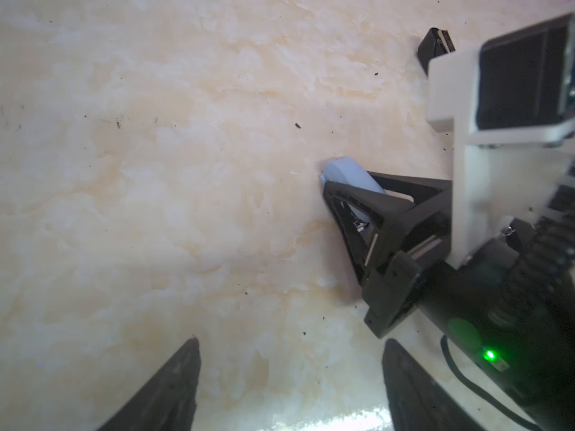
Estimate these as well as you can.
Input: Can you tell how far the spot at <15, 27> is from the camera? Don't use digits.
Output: eight inches
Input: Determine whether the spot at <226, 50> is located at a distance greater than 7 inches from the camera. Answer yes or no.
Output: yes
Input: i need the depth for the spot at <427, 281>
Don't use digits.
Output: five inches
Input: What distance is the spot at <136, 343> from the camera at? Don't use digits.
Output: six inches
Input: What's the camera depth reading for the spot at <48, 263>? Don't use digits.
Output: six inches
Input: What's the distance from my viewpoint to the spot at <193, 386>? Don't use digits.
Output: three inches
